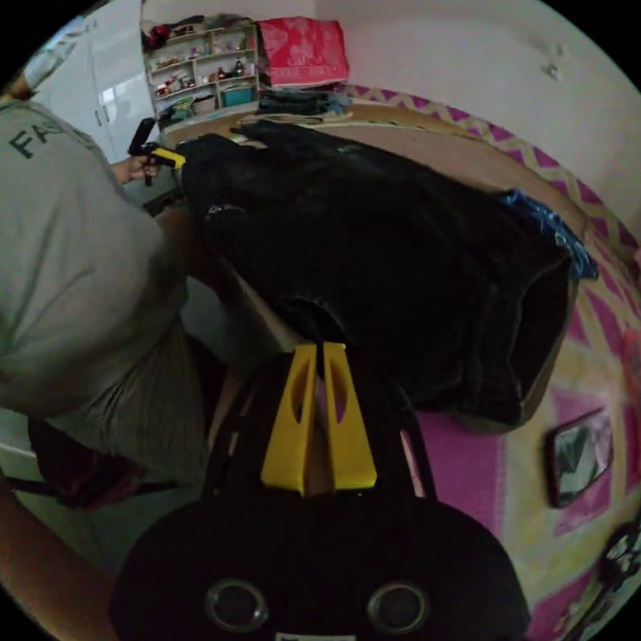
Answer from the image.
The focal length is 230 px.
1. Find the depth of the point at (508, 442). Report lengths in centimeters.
approximately 25.1cm
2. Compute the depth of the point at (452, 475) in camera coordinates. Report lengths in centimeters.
approximately 23.8cm
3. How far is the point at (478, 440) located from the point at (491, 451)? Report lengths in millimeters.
approximately 34mm
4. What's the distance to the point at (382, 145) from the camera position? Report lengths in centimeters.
approximately 85.8cm
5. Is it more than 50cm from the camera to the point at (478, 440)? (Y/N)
N
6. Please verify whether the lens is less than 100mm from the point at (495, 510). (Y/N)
N
